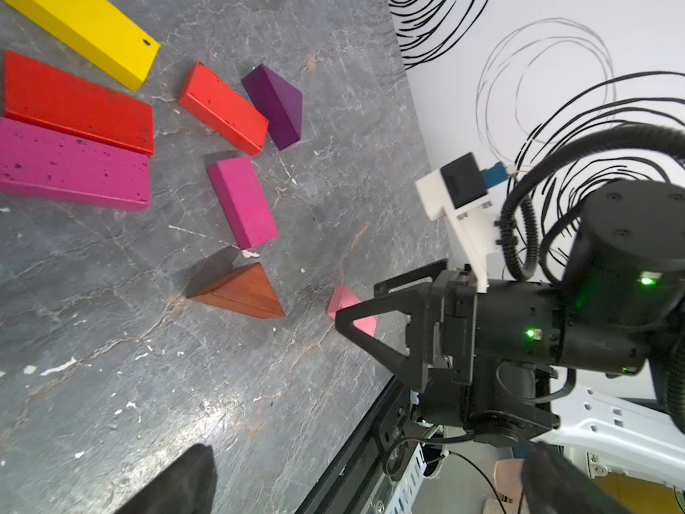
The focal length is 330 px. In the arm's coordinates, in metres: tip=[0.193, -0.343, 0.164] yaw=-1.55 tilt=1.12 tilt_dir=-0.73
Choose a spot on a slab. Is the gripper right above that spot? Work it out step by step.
Slab: at (52, 99)
Spot straight below the gripper: (138, 411)
Offset right in the picture ≈ -0.063 m
Offset up in the picture ≈ 0.142 m
Picture right, in the arm's axes = (cos(yaw), sin(yaw)) = (cos(-1.55), sin(-1.55)) = (0.021, -1.000)
Picture up, in the arm's axes = (-sin(yaw), cos(yaw)) = (1.000, 0.021)
Move = offset right × picture right + offset up × picture up = -0.063 × (0.021, -1.000) + 0.142 × (1.000, 0.021) = (0.141, 0.066) m
Goal = tip + move = (0.193, -0.343) + (0.141, 0.066) = (0.334, -0.277) m
Distance to move = √(0.141² + 0.066²) = 0.156 m
Lined up (within 0.02 m)? 0.156 ≥ 0.02, so no
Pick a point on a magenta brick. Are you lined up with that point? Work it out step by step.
Magenta brick: at (45, 164)
Spot straight below the gripper: (138, 411)
Offset right in the picture ≈ -0.061 m
Offset up in the picture ≈ 0.110 m
Picture right, in the arm's axes = (cos(yaw), sin(yaw)) = (cos(-1.55), sin(-1.55)) = (0.021, -1.000)
Picture up, in the arm's axes = (-sin(yaw), cos(yaw)) = (1.000, 0.021)
Move = offset right × picture right + offset up × picture up = -0.061 × (0.021, -1.000) + 0.110 × (1.000, 0.021) = (0.109, 0.063) m
Goal = tip + move = (0.193, -0.343) + (0.109, 0.063) = (0.302, -0.280) m
Distance to move = √(0.109² + 0.063²) = 0.126 m
Lined up (within 0.02 m)? 0.126 ≥ 0.02, so no
